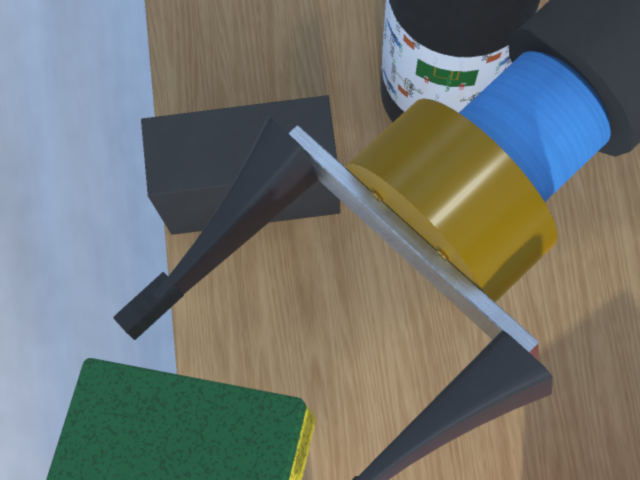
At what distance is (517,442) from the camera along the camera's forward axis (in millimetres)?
737

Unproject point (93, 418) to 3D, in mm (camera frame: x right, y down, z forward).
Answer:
(-81, 64, 405)

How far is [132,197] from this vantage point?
1199mm

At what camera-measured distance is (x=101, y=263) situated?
3.227 feet

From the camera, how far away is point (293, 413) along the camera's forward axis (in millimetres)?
393

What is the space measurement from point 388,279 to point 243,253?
0.330 feet

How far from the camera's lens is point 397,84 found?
723 millimetres

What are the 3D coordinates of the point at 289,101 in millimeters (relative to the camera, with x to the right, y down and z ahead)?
(-19, -86, 696)

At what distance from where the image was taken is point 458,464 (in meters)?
0.734

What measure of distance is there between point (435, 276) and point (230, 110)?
31.4 centimetres

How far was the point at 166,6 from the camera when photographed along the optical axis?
32.24 inches

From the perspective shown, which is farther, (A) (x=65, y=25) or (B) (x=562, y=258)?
(A) (x=65, y=25)

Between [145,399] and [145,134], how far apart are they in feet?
1.041

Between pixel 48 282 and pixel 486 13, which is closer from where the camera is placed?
pixel 486 13

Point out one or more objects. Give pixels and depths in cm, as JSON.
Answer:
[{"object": "box", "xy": [217, 154], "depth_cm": 68.9}]

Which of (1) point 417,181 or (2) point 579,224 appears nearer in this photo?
(1) point 417,181

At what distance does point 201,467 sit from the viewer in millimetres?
391

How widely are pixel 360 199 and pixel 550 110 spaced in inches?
3.01
